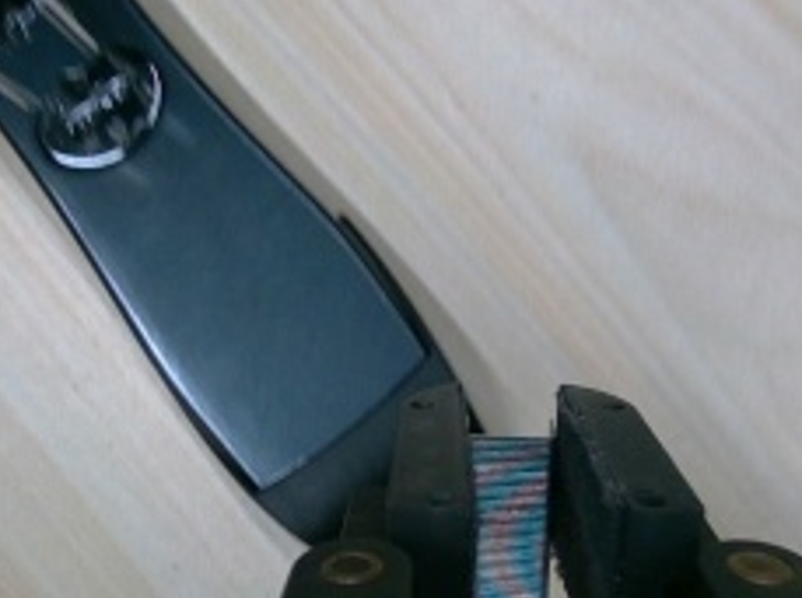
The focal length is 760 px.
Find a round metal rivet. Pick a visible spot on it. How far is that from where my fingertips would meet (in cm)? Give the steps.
Where the fingertips would meet: pixel (503, 460), depth: about 11.2 cm
Round metal rivet: pixel (103, 113), depth: about 15.4 cm
Forward = object depth - fingertip depth = 15.4 - 11.2 = 4.2 cm
Right of the fingertips: about -7.8 cm
Down from the fingertips: about -6.8 cm
Distance = sqrt(forward^2 + right^2 + down^2) = sqrt(4.2^2 + (-7.8)^2 + (-6.8)^2) = 11.2 cm
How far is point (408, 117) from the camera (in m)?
0.167
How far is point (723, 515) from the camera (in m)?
0.159
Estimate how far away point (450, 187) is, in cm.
16.6
